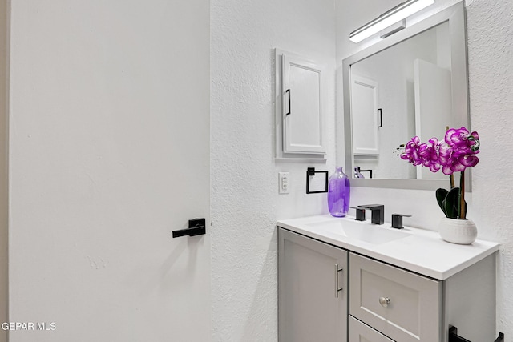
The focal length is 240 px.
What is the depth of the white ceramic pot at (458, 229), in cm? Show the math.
Opposite edges: (438, 231), (477, 231)
Real size ~ 14.9 cm
Size in pixels = 477 - 438 = 39 px
Depth = focal length * real size / size in pixels = 240 * 14.9 / 39 = 91.7 cm
